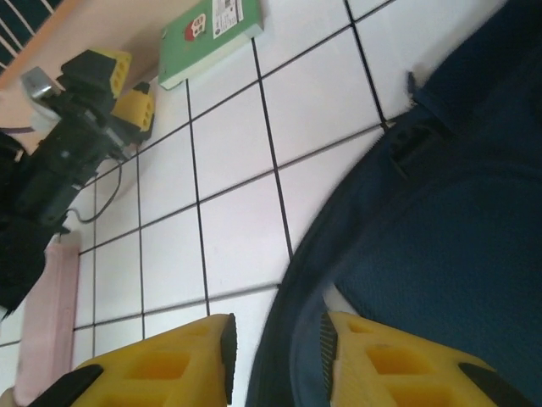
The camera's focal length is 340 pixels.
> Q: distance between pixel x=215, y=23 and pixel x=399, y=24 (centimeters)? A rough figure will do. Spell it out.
Twenty centimetres.
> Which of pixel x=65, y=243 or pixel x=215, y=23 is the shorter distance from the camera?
Pixel x=215, y=23.
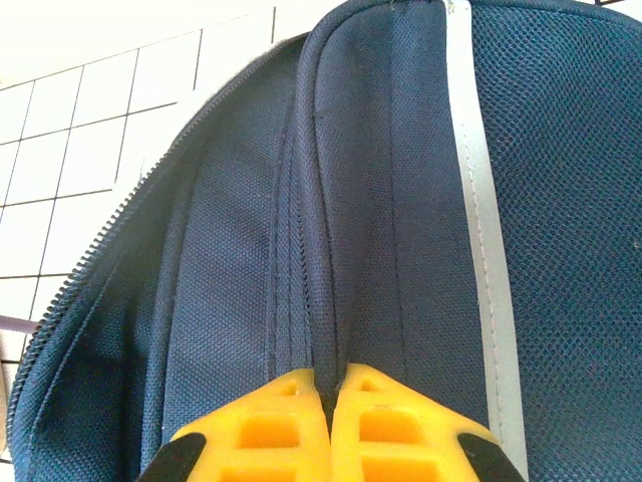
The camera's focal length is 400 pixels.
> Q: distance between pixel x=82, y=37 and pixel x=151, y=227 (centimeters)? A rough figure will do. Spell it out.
Fifty-nine centimetres.
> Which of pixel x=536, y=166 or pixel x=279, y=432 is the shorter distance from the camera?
Pixel x=279, y=432.
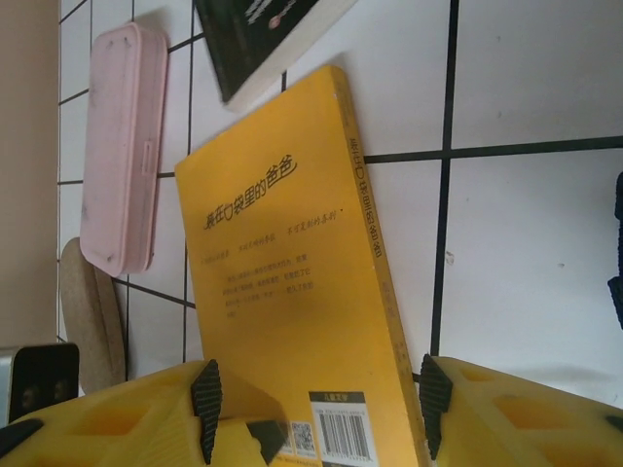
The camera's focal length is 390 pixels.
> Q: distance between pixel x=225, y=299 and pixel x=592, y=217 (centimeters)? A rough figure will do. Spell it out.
Nineteen centimetres.
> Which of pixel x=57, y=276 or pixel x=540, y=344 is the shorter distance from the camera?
Pixel x=540, y=344.
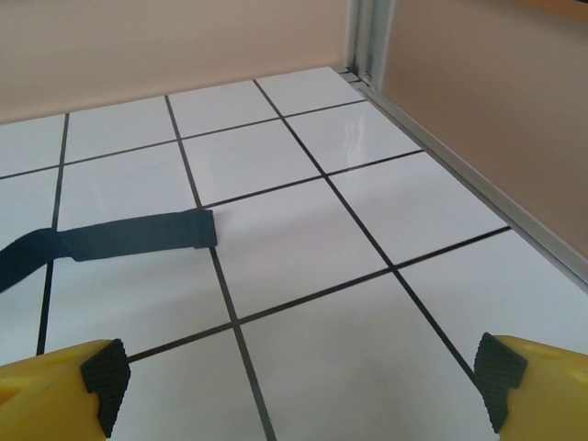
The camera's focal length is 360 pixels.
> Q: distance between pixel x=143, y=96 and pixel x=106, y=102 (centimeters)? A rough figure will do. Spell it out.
Four centimetres.
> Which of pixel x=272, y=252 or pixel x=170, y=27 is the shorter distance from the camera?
Pixel x=272, y=252.
